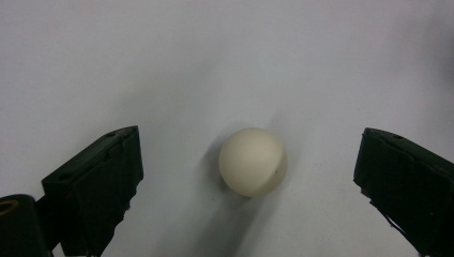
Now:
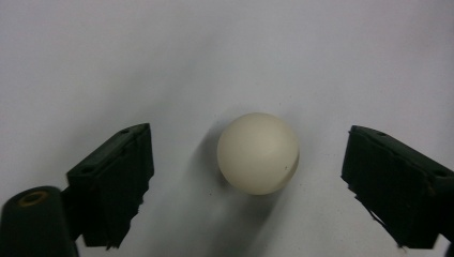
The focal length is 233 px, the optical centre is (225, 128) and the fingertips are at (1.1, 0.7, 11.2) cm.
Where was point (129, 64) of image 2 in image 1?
[138, 86]
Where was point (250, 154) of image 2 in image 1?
[246, 161]
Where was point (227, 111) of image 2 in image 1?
[226, 127]
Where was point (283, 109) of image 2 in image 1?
[274, 125]
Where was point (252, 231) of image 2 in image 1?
[243, 233]
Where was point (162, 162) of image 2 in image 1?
[167, 171]
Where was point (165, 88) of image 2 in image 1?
[170, 106]
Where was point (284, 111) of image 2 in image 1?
[275, 127]
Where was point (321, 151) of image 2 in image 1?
[309, 160]
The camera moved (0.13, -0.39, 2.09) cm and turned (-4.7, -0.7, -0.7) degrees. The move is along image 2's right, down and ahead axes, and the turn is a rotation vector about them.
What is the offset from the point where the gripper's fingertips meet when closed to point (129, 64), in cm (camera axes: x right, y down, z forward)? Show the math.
Match in image 1: (138, 86)
Lens distortion: small, but the parallax is too slight for a reliable depth
Depth by eye ≈ 14.3 cm
Right of the camera = (x - centre x) × depth / focal length = (129 - 225) × 14.3 / 233 = -5.9 cm
Down from the camera = (y - centre y) × depth / focal length = (64 - 128) × 14.3 / 233 = -3.9 cm
Offset = (right, down, depth) - fingertips = (-5.9, -3.9, 14.3) - (1.1, 0.7, 11.2) = (-7.0, -4.6, 3.1) cm
Would closing now pinch that exact spot? no
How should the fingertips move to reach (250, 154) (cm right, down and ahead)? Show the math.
Match in image 1: (246, 161)
Lens distortion: small
Corrected for the turn = (246, 161) rotated by (4.7, 0.7, 0.7) degrees = (248, 142)
Parallax in y = 142 - 154 = -12 px
Pixels from centre = 142 - 128 = 14 px
Depth = (focal length × move down - pixels from centre × move ahead) / parallax = (233 × (-0.39) - 14 × 2.09) / (-12) = (-90.87 - 29.26) / (-12) = -120.13 / (-12) = 10.0 cm
Right of the camera = (x - centre x) × depth / focal length = (250 - 225) × 10.0 / 233 = 1.1 cm
Down from the camera = (y - centre y) × depth / focal length = (154 - 128) × 10.0 / 233 = 1.1 cm
Offset = (right, down, depth) - fingertips = (1.1, 1.1, 10.0) - (1.1, 0.7, 11.2) = (0.0, 0.4, -1.2) cm
Would closing now pinch that exact spot? yes
